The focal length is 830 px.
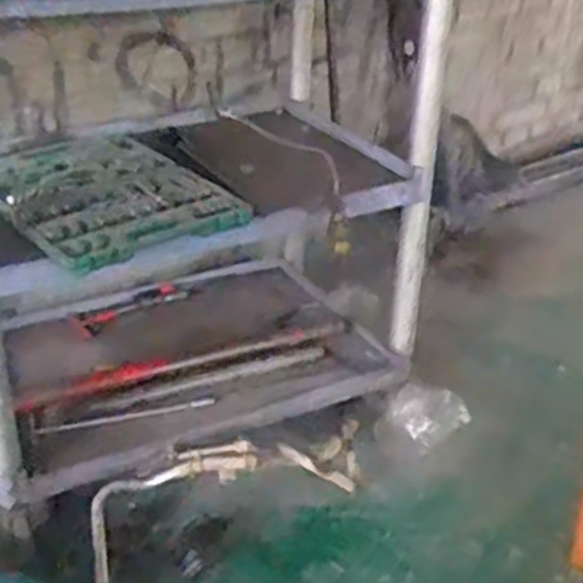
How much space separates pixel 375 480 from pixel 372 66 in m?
0.99

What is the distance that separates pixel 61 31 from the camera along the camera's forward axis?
1.33 m

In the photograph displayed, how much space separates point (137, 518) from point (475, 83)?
142.9 cm

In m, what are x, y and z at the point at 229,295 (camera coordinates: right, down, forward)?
(-0.121, 0.006, 1.601)

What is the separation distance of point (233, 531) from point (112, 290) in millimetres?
516

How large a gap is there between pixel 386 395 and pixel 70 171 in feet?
2.10

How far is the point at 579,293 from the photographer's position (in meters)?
1.84

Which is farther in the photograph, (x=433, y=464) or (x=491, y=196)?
(x=491, y=196)

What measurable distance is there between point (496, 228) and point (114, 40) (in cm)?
98.1

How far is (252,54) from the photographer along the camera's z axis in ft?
5.29

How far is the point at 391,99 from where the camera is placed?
1963 mm

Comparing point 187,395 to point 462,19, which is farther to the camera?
point 462,19

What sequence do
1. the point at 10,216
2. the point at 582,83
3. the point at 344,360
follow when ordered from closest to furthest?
the point at 10,216 < the point at 344,360 < the point at 582,83

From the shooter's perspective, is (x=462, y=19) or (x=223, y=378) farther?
(x=462, y=19)

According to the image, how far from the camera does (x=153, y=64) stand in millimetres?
1488

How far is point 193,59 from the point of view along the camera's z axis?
1.51 meters

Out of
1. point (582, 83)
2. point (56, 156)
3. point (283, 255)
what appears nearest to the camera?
point (56, 156)

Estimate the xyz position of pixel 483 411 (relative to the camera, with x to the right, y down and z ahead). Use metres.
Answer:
(0.323, 0.202, 1.447)

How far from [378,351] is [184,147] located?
0.50m

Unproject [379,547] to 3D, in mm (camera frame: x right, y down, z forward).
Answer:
(123, 363, 1213)

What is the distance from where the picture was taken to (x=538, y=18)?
2.15 m

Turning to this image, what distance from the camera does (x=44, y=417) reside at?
1.20m

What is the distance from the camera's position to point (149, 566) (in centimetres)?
108.9
